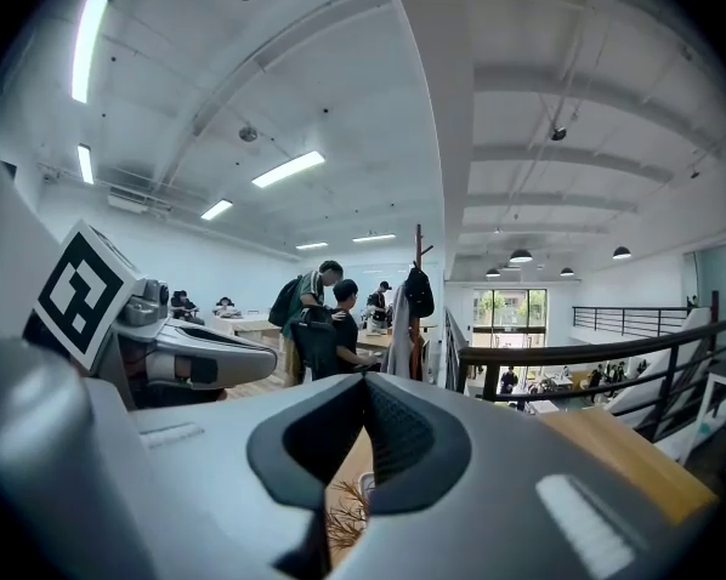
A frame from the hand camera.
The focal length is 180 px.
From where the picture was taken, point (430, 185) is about 3.37 m away.
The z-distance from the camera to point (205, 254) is 4.20 m.
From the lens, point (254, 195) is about 3.80 m away.
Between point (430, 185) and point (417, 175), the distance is 0.45 m.
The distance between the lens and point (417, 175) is 3.11 m.
